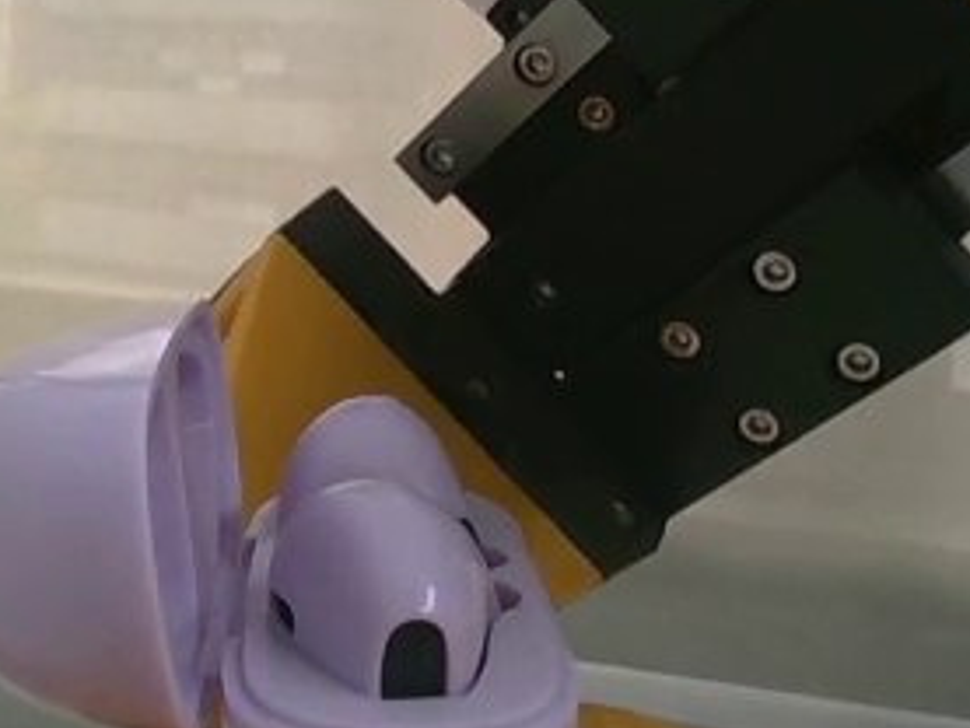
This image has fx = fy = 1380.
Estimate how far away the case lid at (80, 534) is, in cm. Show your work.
Physical size ≈ 2.2 cm
Edge pixels: (80, 337), (80, 715)
Apparent size = 715 - 337 = 378 px
Distance = focal length × physical size / apparent size = 1380 × 2.2 / 378 = 8.0 cm
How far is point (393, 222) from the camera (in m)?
0.82
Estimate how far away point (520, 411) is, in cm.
17.3
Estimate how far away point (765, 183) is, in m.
0.16
